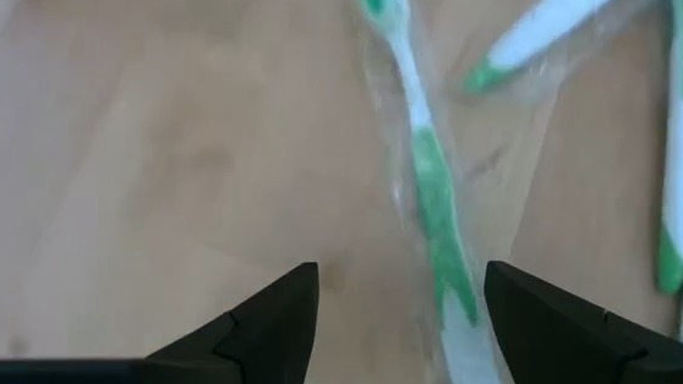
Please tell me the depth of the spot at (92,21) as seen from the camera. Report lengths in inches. 5.6 inches
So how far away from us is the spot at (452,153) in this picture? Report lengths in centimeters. 12.7 centimeters
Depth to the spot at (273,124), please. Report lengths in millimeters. 131 millimeters
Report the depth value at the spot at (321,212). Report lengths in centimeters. 12.5 centimeters
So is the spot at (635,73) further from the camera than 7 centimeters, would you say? Yes
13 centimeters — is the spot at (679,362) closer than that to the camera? Yes
